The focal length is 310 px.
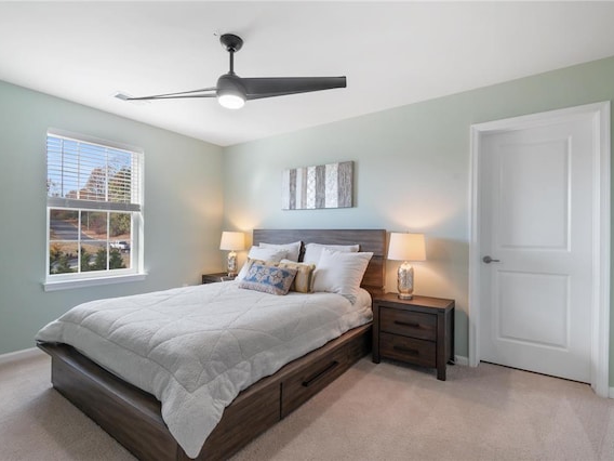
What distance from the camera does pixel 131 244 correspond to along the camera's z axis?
150 inches

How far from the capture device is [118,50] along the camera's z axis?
2.29 m

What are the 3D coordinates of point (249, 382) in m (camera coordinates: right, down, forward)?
(-0.32, 0.83, 1.72)

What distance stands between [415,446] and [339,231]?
7.02 feet

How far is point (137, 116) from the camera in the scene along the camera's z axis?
11.9 feet

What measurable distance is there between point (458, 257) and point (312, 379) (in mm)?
1718

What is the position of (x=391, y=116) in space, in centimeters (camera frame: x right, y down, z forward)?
(89, -120, 331)

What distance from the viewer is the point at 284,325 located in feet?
6.82

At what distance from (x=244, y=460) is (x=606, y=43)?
349 cm

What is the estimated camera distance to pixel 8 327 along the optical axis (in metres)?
2.83

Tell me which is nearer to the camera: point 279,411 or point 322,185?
point 279,411

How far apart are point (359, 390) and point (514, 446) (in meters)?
0.97

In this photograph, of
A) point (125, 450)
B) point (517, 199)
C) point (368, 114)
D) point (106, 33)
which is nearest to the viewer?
point (125, 450)

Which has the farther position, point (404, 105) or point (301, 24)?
point (404, 105)

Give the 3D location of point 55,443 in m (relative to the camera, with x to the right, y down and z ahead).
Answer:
(-1.41, 1.19, 1.76)

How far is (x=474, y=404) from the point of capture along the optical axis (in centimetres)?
217

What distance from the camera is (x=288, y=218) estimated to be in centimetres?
411

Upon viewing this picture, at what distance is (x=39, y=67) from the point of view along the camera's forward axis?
2.55 m

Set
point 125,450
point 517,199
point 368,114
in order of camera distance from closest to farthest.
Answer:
point 125,450 → point 517,199 → point 368,114

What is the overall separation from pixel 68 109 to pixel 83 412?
2849mm

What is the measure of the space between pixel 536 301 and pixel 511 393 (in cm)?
83

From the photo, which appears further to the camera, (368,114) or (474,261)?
(368,114)

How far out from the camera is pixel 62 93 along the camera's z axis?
3.04 m
